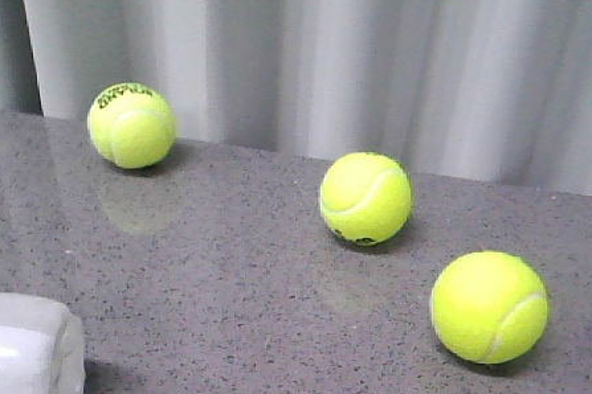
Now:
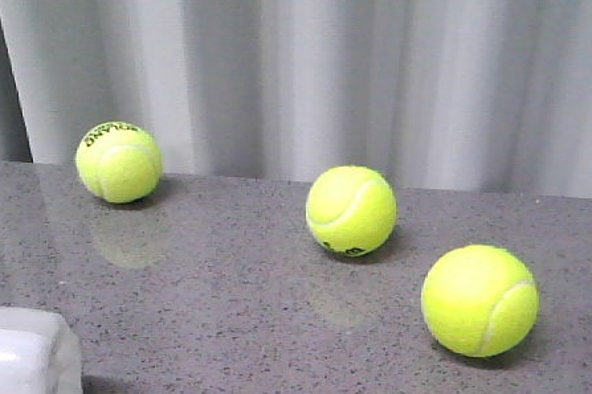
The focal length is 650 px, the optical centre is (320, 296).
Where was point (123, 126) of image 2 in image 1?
[138, 89]
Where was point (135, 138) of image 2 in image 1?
[150, 103]
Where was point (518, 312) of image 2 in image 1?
[527, 325]
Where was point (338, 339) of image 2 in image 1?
[343, 333]
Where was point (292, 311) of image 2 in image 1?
[298, 300]
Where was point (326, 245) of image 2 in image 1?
[337, 232]
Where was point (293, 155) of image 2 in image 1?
[308, 129]
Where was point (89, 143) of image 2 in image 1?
[102, 105]
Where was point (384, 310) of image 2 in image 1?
[392, 305]
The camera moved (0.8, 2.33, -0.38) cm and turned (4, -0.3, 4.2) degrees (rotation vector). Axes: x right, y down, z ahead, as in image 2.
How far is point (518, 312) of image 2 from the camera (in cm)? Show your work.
Match in image 1: (527, 325)
Lens distortion: small
With the camera's turn undone = (527, 325) rotated by (-4, 0.3, -4.2) degrees = (535, 355)
Parallax in y = 355 - 312 = 43 px
Pixels from centre = 355 - 296 = 59 px
Depth = (focal length · move down - pixels from centre · move ahead) / parallax = (650 · 2.33 - 59 · (-0.38)) / 43 = (1514.5 - (-22.42)) / 43 = 1536.92 / 43 = 35.7 cm
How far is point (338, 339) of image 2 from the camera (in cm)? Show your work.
Match in image 1: (343, 333)
Lens distortion: small
With the camera's turn undone = (343, 333) rotated by (-4, 0.3, -4.2) degrees = (351, 377)
Parallax in y = 377 - 339 = 38 px
Pixels from centre = 377 - 296 = 81 px
Depth = (focal length · move down - pixels from centre · move ahead) / parallax = (650 · 2.33 - 81 · (-0.38)) / 38 = (1514.5 - (-30.78)) / 38 = 1545.28 / 38 = 40.7 cm
